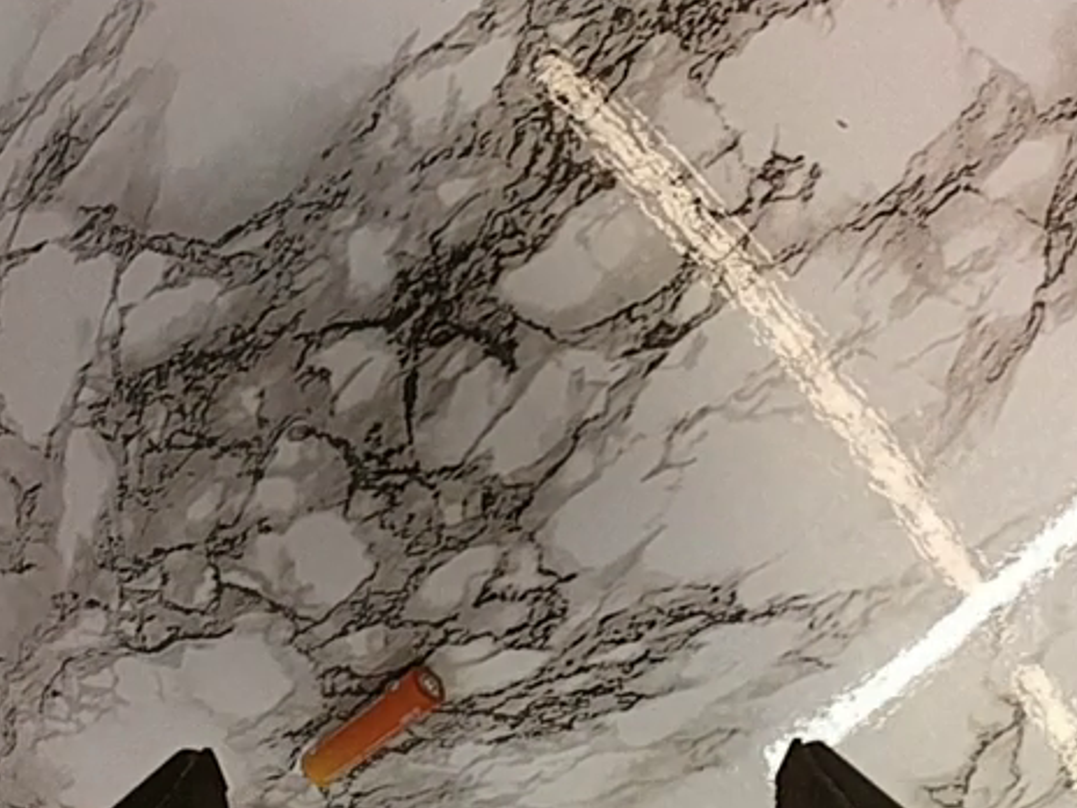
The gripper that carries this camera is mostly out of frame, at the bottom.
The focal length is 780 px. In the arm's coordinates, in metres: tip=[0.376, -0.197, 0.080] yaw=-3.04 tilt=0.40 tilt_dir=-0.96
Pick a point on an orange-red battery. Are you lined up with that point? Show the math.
Orange-red battery: pixel (414, 697)
Where the gripper would land: (570, 612)
Offset right in the image ≈ -0.033 m
Offset up in the image ≈ -0.020 m
Image right, in the arm's axes = (cos(yaw), sin(yaw)) = (cos(-3.04), sin(-3.04)) = (-0.995, -0.101)
Image up, in the arm's axes = (-sin(yaw), cos(yaw)) = (0.101, -0.995)
Move = offset right × image right + offset up × image up = -0.033 × (-0.995, -0.101) + (-0.020) × (0.101, -0.995) = (0.031, 0.023) m
New position = tip + move = (0.376, -0.197) + (0.031, 0.023) = (0.407, -0.174) m
Distance to move = √(0.031² + 0.023²) = 0.039 m
Lined up (within 0.02 m)? 0.039 ≥ 0.02, so no
